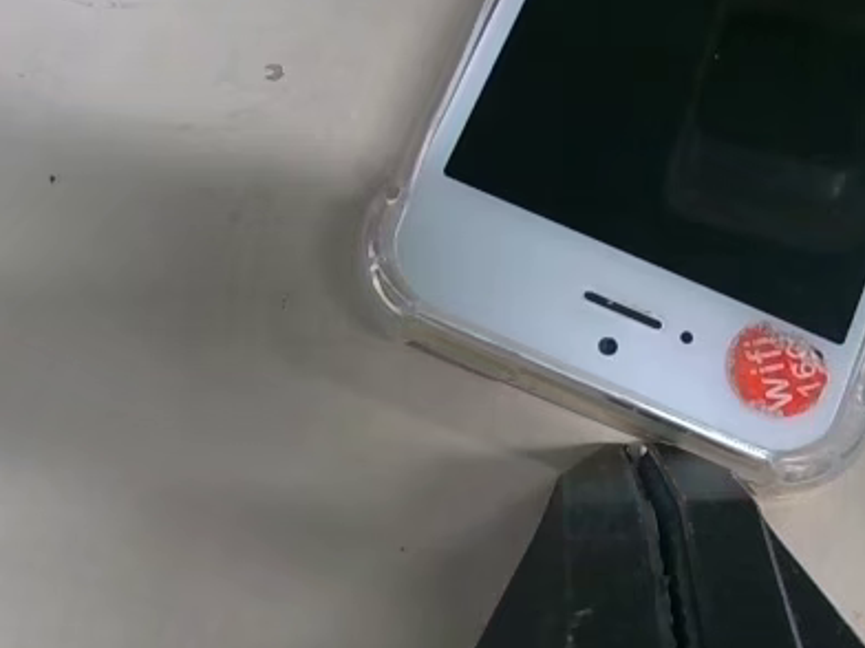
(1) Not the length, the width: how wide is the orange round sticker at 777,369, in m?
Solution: 0.012 metres
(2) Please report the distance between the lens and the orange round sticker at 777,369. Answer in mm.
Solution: 101 millimetres
